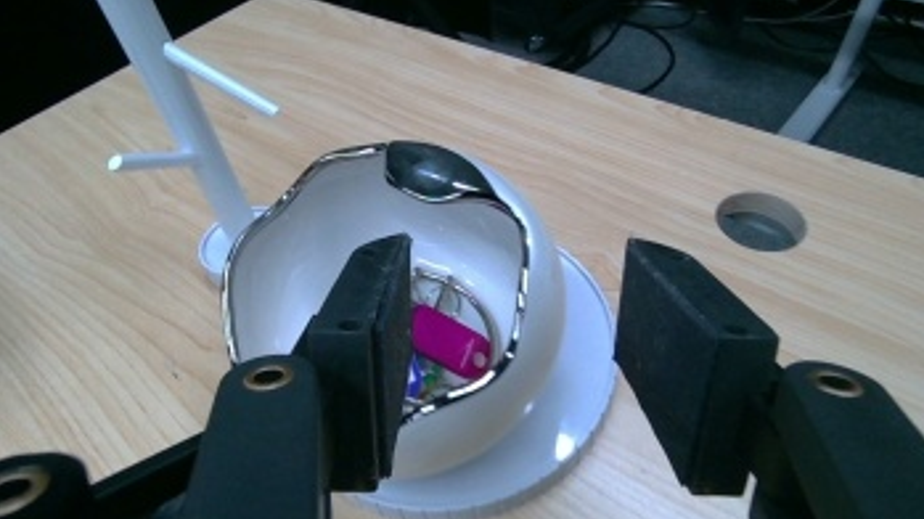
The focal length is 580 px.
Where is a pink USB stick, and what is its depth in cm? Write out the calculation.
Position in the image: (451, 342)
Opposite edges: (439, 363), (460, 320)
Apparent span = √((460 − 439)² + (363 − 320)²) = 48 px
True span ≈ 2.2 cm
Depth = focal length × true span / apparent span = 580 × 2.2 / 48 = 26.6 cm
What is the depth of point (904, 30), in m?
1.624
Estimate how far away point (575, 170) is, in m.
0.382
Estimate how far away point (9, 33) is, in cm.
77.8
